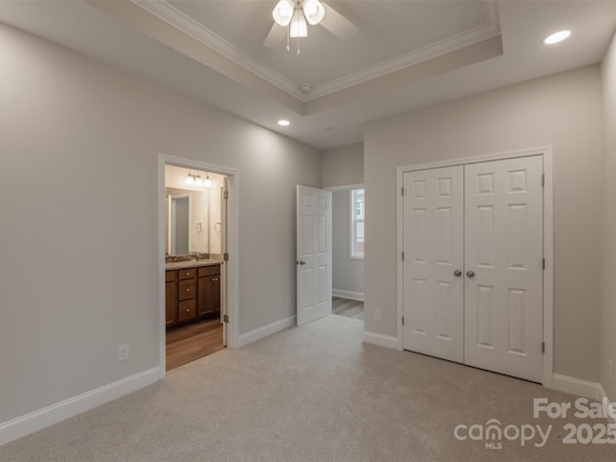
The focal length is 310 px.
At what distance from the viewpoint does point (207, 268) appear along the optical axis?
4.59 metres

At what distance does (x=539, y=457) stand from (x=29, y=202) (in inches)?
141

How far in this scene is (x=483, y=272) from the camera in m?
2.99

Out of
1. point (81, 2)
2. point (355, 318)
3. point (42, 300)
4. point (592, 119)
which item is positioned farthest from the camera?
point (355, 318)

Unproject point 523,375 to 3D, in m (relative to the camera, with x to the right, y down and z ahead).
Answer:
(1.91, 1.29, 2.81)

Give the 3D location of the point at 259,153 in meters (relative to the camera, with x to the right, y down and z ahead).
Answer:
(-0.61, -0.96, 3.80)

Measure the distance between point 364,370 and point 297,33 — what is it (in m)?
2.88

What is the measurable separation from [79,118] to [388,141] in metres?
2.92

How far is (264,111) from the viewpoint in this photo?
11.0ft

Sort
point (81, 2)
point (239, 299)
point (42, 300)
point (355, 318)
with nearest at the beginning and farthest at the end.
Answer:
point (81, 2)
point (42, 300)
point (239, 299)
point (355, 318)

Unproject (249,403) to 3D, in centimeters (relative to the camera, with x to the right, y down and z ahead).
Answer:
(-46, 134, 240)

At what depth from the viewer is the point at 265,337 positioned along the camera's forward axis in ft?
12.7

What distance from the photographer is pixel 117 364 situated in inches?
97.5

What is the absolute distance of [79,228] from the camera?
2.25 m

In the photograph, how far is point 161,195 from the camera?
278 cm

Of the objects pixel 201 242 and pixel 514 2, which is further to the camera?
pixel 201 242

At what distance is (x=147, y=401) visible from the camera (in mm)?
2405

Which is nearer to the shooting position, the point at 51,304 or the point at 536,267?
the point at 51,304

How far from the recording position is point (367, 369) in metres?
3.01

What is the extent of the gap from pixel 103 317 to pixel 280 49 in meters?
2.61

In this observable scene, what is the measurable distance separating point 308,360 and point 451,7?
320cm

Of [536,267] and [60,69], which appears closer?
[60,69]

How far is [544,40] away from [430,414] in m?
2.77
